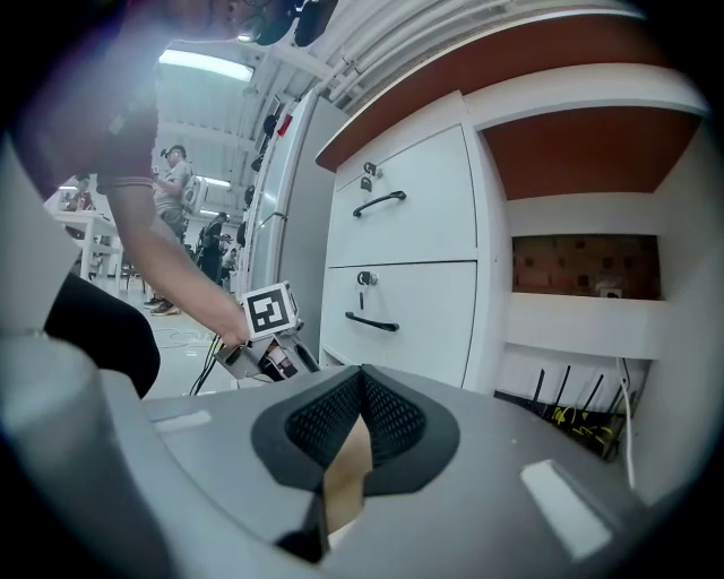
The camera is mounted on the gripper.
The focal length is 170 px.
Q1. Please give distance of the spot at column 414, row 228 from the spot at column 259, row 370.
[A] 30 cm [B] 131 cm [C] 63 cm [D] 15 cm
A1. [A]

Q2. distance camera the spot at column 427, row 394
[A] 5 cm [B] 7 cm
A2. [B]

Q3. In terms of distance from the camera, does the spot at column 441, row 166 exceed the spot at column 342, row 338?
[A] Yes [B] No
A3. [B]

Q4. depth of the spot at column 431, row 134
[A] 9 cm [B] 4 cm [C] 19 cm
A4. [C]

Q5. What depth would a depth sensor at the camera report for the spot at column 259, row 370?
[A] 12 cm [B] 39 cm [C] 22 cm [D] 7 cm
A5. [C]

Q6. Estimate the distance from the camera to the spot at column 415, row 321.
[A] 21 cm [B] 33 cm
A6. [A]

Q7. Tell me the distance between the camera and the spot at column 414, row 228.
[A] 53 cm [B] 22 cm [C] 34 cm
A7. [B]

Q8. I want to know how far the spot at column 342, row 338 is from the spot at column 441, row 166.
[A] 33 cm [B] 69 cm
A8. [A]

